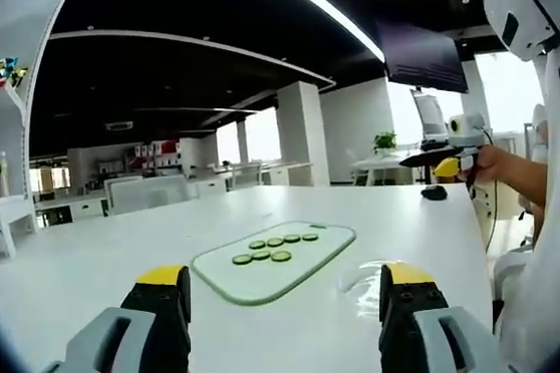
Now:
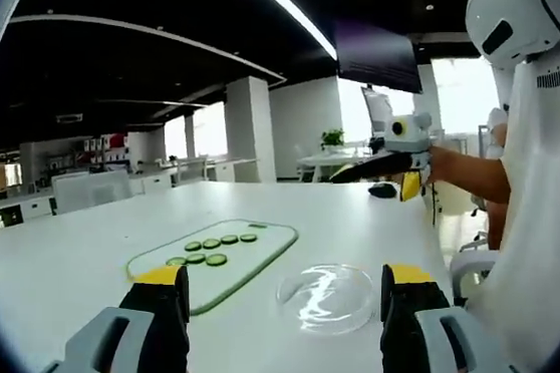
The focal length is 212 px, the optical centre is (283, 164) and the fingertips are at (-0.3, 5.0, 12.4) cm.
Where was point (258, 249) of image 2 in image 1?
[320, 247]
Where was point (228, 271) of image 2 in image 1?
[291, 266]
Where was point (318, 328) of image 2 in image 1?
[374, 315]
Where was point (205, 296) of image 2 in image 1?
[269, 288]
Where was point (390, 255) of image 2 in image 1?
[441, 253]
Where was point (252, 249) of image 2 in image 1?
[314, 246]
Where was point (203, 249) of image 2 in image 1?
[267, 247]
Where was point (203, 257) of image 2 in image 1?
[268, 254]
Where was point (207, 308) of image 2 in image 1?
[269, 299]
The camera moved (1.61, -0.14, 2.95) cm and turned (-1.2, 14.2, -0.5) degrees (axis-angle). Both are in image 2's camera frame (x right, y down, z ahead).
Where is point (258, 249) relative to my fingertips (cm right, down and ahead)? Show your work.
Same point in image 1: (320, 247)
Lens distortion: small
Corrected for the turn = (320, 247) rotated by (1.2, -14.2, 0.5) degrees = (266, 241)
Parallax in x = 266 − 258 = 8 px, too small to triangulate
Depth by eye ≈ 32.8 cm
Right of the camera ≈ -4.1 cm
Down from the camera ≈ 14.0 cm
From the fingertips = (right, down, depth) − fingertips = (-4.1, 14.0, 32.8) − (-0.3, 5.0, 12.4) = (-3.8, 9.0, 20.4) cm
Between the fingers? no
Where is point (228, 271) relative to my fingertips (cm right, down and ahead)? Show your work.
Same point in image 1: (291, 266)
Lens distortion: too large to triangulate
Depth by eye ≈ 26.2 cm
Right of the camera ≈ -7.7 cm
Down from the camera ≈ 14.9 cm
From the fingertips = (right, down, depth) − fingertips = (-7.7, 14.9, 26.2) − (-0.3, 5.0, 12.4) = (-7.4, 9.9, 13.8) cm
Between the fingers? no
